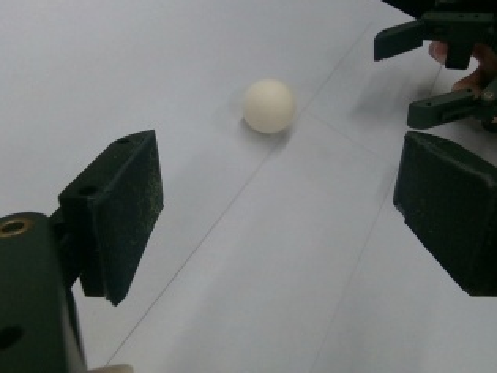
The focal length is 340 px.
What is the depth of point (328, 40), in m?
0.36
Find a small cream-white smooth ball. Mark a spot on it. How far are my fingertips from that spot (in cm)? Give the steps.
Where the fingertips would meet: at (272, 168), depth ≈ 10.8 cm
Small cream-white smooth ball: at (270, 105), depth ≈ 24.4 cm
Forward = object depth - fingertip depth = 24.4 - 10.8 = 13.6 cm
Right of the fingertips ≈ 0.5 cm
Down from the fingertips ≈ -5.1 cm
Straight-line distance = √(forward² + right² + down²) = √(13.6² + 0.5² + (-5.1)²) = 14.5 cm
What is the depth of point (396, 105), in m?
0.33
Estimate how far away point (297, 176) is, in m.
0.26
